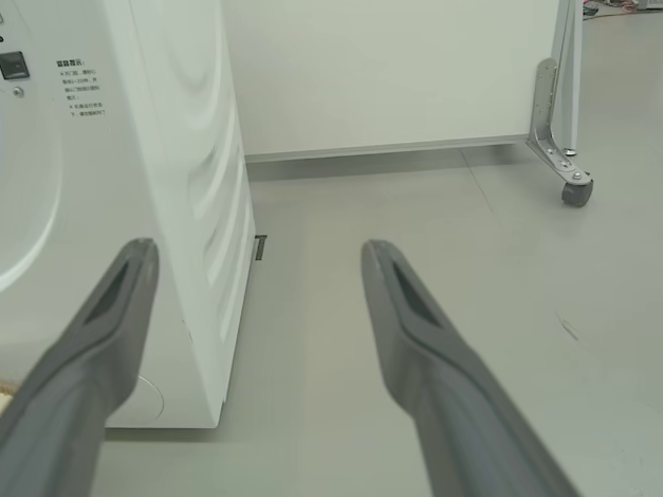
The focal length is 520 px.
Operator: What's the z-distance of the surface at (x=201, y=242) from the camera (cm)? A rough figure will do. Use a full sentence.
Robot: From the lens, the surface at (x=201, y=242) is about 56 centimetres away.
Operator: So how far away from us is the surface at (x=294, y=144) in this picture (cm)? A rough figure will do. Use a full sentence.
Robot: The range from the camera to the surface at (x=294, y=144) is 110 centimetres.
Operator: what is distance of the surface at (x=115, y=95) to the camera
(Unit: cm) A rough figure will do. Use a full sentence.
Robot: The surface at (x=115, y=95) has a depth from the camera of 38 centimetres.
Operator: Depth estimate for the surface at (x=350, y=208), please. (Unit: cm) A rough figure will do. Use a full sentence.
Robot: The distance from the camera to the surface at (x=350, y=208) is 108 centimetres.
Operator: Tell me the distance from the viewpoint to the surface at (x=4, y=304). (Unit: cm) A rough figure will do. Use a full sentence.
Robot: In camera coordinates, the surface at (x=4, y=304) has a depth of 48 centimetres.
